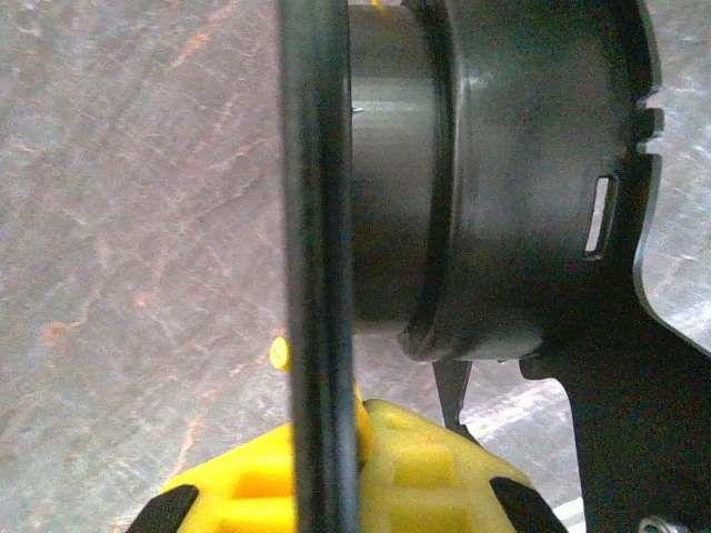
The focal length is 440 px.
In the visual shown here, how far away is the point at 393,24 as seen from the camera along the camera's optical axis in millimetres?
95

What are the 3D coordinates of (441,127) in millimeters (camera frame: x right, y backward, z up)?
(19, -90, 29)

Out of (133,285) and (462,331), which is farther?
(133,285)

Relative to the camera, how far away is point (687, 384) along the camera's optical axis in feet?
0.259

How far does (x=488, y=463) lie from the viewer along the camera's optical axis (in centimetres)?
6.6

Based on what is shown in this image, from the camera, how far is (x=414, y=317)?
108 millimetres

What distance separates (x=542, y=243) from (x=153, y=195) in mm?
286

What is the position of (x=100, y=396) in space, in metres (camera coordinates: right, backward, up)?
(-0.187, -0.324, -0.097)

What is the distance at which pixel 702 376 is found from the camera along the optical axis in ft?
0.250

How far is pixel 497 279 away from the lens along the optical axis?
0.096m

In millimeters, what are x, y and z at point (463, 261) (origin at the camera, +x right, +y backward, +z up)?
(24, -94, 1)

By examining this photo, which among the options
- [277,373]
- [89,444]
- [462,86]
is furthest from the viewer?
[89,444]

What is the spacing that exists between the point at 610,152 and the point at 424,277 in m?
0.047

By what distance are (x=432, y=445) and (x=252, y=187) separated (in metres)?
0.257

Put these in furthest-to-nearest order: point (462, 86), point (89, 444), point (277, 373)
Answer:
point (89, 444) > point (277, 373) > point (462, 86)

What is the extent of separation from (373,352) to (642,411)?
21.0 cm

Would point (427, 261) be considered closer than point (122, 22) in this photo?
Yes

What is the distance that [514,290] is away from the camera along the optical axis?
3.84 inches

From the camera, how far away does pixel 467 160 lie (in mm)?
89

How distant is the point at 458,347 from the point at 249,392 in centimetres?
23.0

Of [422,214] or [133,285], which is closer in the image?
[422,214]

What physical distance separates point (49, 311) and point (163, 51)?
210 mm

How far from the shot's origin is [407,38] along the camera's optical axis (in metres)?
0.094
